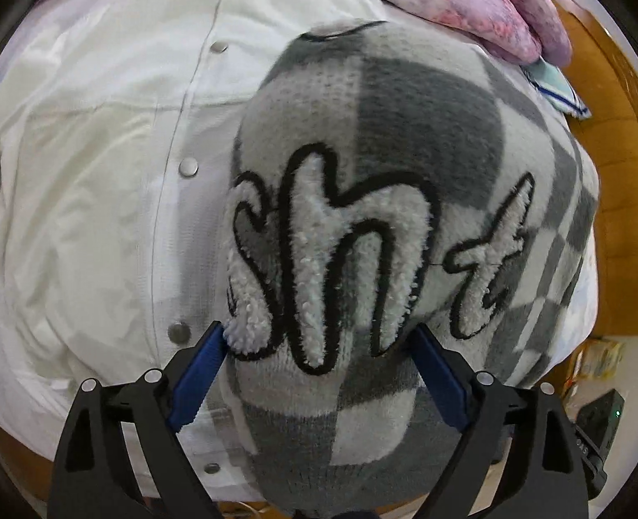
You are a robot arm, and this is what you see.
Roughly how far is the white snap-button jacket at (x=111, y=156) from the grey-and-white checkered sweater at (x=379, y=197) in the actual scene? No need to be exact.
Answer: Best guess: 7 in.
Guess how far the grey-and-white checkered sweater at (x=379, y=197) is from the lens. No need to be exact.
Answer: Maybe 3 in.
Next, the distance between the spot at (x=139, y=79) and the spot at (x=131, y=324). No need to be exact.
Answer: 7 in or so.
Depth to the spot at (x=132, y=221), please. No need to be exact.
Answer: About 5 in.
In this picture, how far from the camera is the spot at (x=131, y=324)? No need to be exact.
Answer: Somewhere near 5 in.
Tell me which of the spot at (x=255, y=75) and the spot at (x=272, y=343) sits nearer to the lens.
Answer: The spot at (x=272, y=343) is nearer.
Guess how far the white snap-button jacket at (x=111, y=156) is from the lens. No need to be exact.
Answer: 4 in or so.
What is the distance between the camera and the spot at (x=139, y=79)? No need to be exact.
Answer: Maybe 4 in.
